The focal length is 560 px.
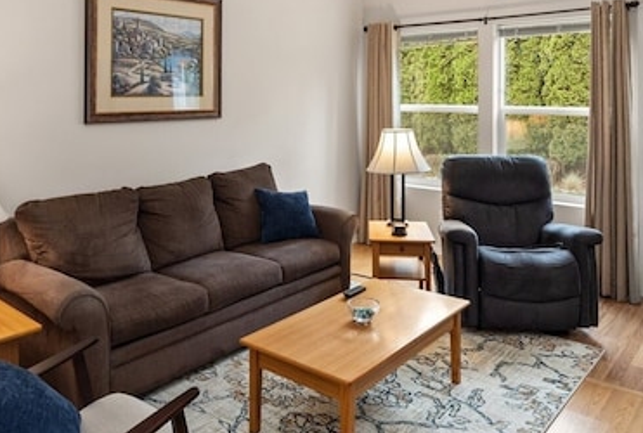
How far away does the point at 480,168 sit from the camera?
3.90 m

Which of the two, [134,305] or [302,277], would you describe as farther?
[302,277]

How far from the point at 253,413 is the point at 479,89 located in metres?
3.31

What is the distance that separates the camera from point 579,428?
8.10 ft

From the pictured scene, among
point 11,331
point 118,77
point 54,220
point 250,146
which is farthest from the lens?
point 250,146

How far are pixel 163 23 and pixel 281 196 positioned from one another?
4.59ft

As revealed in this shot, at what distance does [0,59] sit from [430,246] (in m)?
2.76

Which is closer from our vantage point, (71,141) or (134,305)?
(134,305)

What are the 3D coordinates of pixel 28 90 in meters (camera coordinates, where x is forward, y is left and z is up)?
(3.26, 1.62, 0.71)

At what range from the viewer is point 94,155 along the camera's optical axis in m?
3.60

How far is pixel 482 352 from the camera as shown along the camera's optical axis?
3.20 metres

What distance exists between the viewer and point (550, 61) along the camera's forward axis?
4.27m

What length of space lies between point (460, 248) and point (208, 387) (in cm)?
160

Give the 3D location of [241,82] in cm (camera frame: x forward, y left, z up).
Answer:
(435, 61, 105)

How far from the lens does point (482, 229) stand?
3.84 m

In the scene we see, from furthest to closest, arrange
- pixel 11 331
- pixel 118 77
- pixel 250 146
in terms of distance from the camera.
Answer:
1. pixel 250 146
2. pixel 118 77
3. pixel 11 331

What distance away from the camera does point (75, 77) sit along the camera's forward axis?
3.45 m

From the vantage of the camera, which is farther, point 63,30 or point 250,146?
point 250,146

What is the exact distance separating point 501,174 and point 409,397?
1.81m

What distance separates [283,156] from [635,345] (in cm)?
294

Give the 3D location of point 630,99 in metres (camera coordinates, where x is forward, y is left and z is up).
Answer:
(3.77, -2.22, 0.84)

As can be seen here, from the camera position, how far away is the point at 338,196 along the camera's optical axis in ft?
17.7

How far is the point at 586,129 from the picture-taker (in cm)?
417
